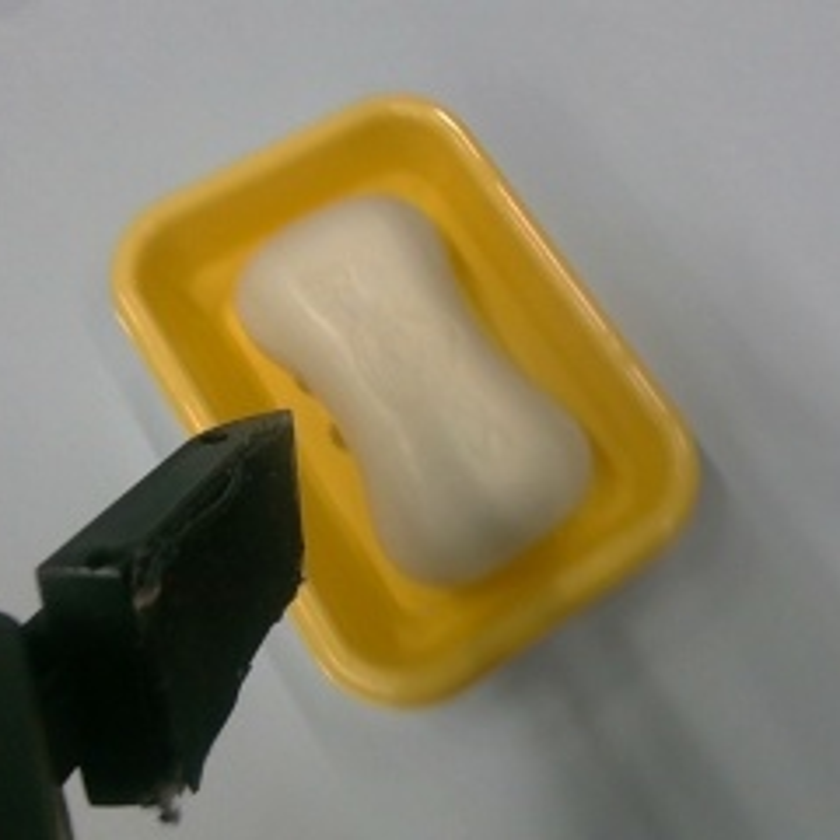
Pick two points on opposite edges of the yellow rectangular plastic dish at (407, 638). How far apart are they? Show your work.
Actual span ≈ 12.8 cm
Edges: (274, 149), (549, 629)
Apparent span = sqrt((549 - 274)^2 + (629 - 149)^2) = 553 px
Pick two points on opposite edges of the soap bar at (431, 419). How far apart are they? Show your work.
Actual span ≈ 8.8 cm
Edges: (292, 228), (525, 548)
Apparent span = sqrt((525 - 292)^2 + (548 - 228)^2) = 396 px
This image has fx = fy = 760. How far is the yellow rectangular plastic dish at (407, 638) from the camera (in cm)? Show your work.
Distance from the camera = focal length * actual span / apparent span = 760 * 12.8 / 553 = 17.6 cm
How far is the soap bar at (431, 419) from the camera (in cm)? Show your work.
Distance from the camera = focal length * actual span / apparent span = 760 * 8.8 / 396 = 16.9 cm
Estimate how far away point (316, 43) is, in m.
0.235
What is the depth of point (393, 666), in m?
0.151
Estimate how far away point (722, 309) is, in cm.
21.9
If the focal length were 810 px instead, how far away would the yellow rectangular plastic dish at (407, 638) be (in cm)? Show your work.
Distance from the camera = focal length * actual span / apparent span = 810 * 12.8 / 553 = 18.7 cm
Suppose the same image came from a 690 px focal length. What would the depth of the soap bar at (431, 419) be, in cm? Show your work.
Distance from the camera = focal length * actual span / apparent span = 690 * 8.8 / 396 = 15.3 cm
